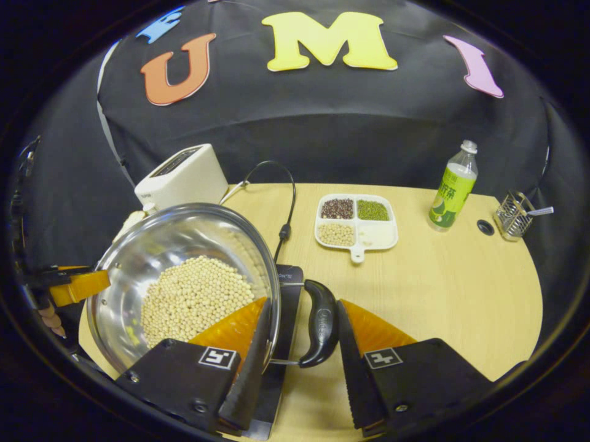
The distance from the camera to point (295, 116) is 49.9 cm.
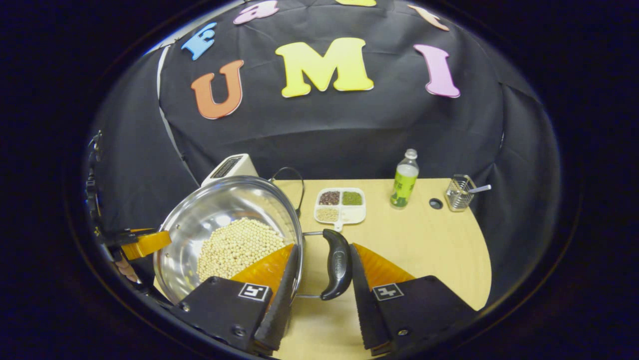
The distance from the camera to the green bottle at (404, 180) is 39.6 cm.
